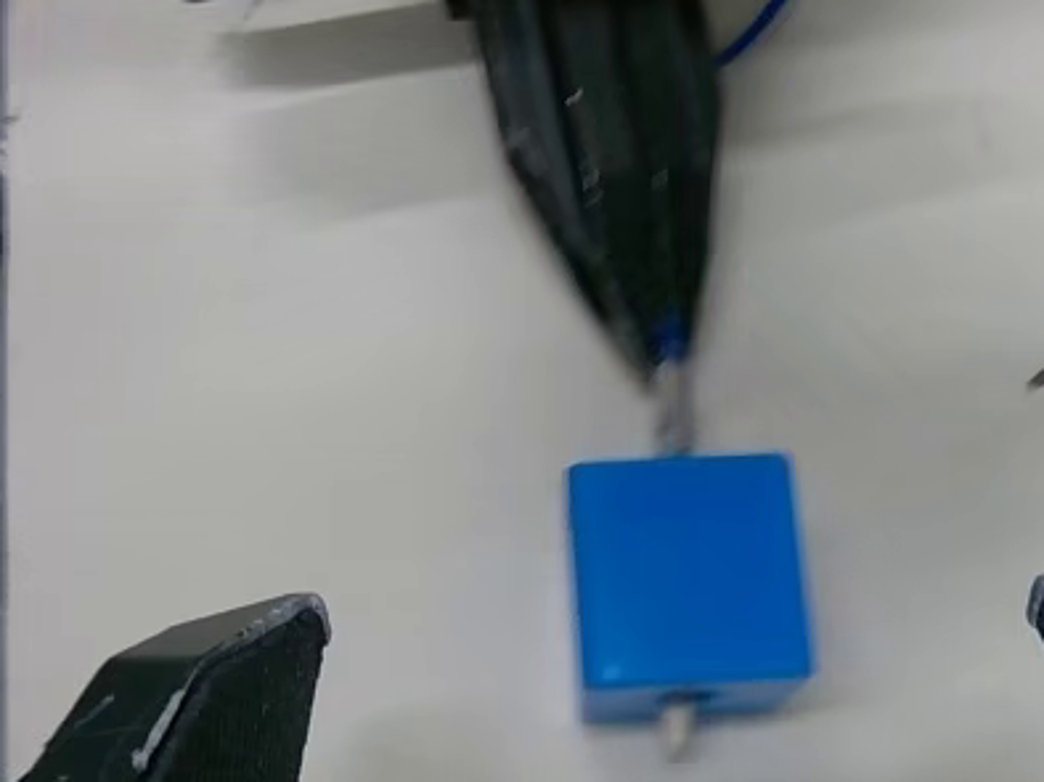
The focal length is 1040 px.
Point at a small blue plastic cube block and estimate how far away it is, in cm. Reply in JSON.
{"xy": [684, 544], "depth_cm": 12.8}
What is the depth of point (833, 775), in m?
0.136
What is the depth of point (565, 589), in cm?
14.9
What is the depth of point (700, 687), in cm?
12.4
